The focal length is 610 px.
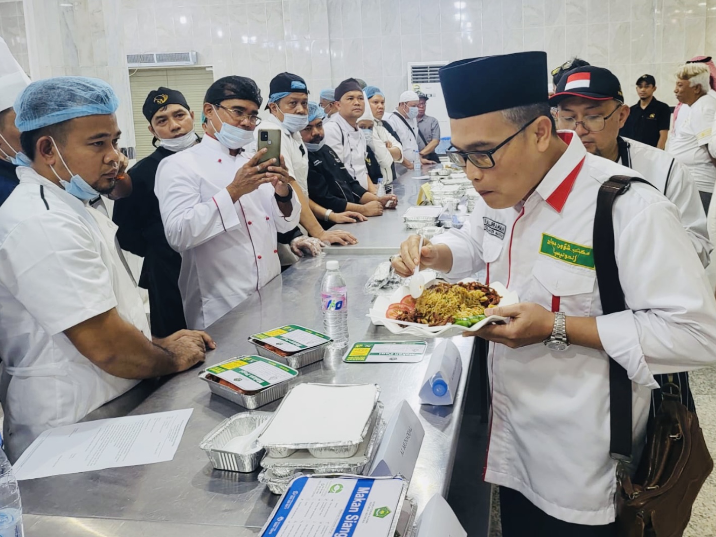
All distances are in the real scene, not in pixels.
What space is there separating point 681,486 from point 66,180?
5.88 feet

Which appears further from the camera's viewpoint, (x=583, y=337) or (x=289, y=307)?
(x=289, y=307)

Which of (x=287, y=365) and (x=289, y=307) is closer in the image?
(x=287, y=365)

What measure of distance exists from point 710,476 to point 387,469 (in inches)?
91.4

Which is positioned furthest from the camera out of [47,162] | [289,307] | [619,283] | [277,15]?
[277,15]

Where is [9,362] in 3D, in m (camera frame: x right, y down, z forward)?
(-0.95, 0.26, 1.67)

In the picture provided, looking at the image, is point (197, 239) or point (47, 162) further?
point (197, 239)

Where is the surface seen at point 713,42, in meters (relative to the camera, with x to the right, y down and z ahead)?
(5.05, -3.21, 8.72)

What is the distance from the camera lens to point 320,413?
132 cm

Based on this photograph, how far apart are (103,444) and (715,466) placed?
8.84ft

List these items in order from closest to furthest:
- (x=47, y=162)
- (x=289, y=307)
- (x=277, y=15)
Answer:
(x=47, y=162) → (x=289, y=307) → (x=277, y=15)

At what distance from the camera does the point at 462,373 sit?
1801 millimetres

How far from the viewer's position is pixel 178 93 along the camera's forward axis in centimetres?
382

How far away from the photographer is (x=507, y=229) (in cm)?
160

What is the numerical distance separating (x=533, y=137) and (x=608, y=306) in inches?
16.4

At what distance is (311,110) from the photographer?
4.37 meters

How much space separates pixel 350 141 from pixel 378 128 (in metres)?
1.73

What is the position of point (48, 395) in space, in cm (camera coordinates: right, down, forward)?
(-81, 33, 161)

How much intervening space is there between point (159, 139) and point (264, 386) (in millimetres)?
2603

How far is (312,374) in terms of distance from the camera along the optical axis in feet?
5.86

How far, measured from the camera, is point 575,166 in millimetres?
1407

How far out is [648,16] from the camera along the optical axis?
29.0 feet

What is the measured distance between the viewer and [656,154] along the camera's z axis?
233 centimetres
